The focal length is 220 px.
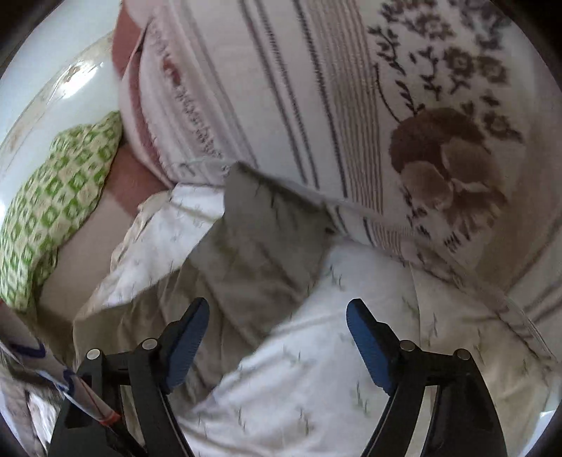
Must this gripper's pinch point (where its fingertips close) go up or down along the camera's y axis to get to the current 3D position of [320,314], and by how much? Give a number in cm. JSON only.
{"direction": "down", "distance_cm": 3.3}

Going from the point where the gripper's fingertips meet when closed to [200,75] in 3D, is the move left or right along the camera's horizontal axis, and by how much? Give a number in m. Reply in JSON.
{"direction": "left", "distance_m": 0.086}

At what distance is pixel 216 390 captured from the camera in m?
0.189

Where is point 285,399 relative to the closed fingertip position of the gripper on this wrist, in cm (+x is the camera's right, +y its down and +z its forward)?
(0.6, 10.7, 3.0)

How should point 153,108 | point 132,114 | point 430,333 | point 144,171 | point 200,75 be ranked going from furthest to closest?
point 144,171 > point 132,114 > point 153,108 > point 200,75 > point 430,333

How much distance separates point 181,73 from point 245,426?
1.307 feet

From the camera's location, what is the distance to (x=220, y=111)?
202 mm

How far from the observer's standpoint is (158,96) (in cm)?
25.6

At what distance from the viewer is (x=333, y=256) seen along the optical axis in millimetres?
229

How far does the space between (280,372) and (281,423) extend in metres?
0.052

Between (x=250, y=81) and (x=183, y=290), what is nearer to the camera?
(x=250, y=81)

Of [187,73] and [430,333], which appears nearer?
[430,333]

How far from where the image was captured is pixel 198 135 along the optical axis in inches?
10.43

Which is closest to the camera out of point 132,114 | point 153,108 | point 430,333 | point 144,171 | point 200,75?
point 430,333

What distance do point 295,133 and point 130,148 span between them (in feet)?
1.623

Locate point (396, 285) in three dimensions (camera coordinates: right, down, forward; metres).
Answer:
(0.114, 0.042, 0.184)

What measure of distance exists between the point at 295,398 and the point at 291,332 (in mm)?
66

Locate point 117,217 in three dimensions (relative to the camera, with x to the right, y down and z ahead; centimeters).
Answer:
(-37.8, -5.9, 40.4)

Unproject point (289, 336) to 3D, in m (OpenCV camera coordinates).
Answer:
(0.012, 0.091, 0.197)

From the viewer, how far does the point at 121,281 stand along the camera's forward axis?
15.17 inches

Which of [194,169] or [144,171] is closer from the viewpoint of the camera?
[194,169]

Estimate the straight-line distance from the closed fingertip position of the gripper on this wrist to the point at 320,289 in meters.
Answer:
0.096

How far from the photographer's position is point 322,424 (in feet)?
0.428

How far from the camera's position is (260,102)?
6.30 inches

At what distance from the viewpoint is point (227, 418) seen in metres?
0.164

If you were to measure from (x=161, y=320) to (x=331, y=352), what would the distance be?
19.1 cm

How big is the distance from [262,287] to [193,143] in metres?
0.238
